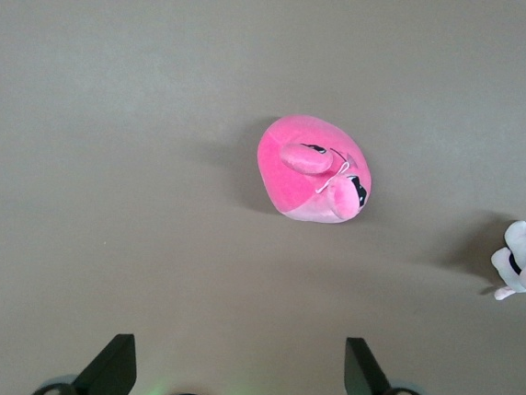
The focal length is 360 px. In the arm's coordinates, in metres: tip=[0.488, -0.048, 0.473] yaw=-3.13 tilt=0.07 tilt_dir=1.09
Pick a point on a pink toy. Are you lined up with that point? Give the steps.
Pink toy: at (314, 169)
Spot straight below the gripper: (265, 222)
Gap right in the image ≈ 0.062 m
Gap up in the image ≈ 0.087 m
Image right, in the arm's axes = (cos(yaw), sin(yaw)) = (cos(-3.13), sin(-3.13)) = (-1.000, -0.012)
Image up, in the arm's axes = (-sin(yaw), cos(yaw)) = (0.012, -1.000)
Move = gap right × image right + gap up × image up = 0.062 × (-1.000, -0.012) + 0.087 × (0.012, -1.000) = (-0.061, -0.088) m
Goal = tip + move = (0.488, -0.048) + (-0.061, -0.088) = (0.427, -0.136) m
Distance to move = √((-0.061)² + (-0.088)²) = 0.107 m
Lined up (within 0.02 m)? 0.107 ≥ 0.02, so no
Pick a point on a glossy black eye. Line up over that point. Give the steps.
Glossy black eye: at (353, 179)
Spot straight below the gripper: (265, 222)
Gap right in the image ≈ 0.111 m
Gap up in the image ≈ 0.076 m
Image right, in the arm's axes = (cos(yaw), sin(yaw)) = (cos(-3.13), sin(-3.13)) = (-1.000, -0.012)
Image up, in the arm's axes = (-sin(yaw), cos(yaw)) = (0.012, -1.000)
Move = gap right × image right + gap up × image up = 0.111 × (-1.000, -0.012) + 0.076 × (0.012, -1.000) = (-0.110, -0.077) m
Goal = tip + move = (0.488, -0.048) + (-0.110, -0.077) = (0.378, -0.125) m
Distance to move = √((-0.110)² + (-0.077)²) = 0.134 m
Lined up already (within 0.02 m)? 0.134 ≥ 0.02, so no
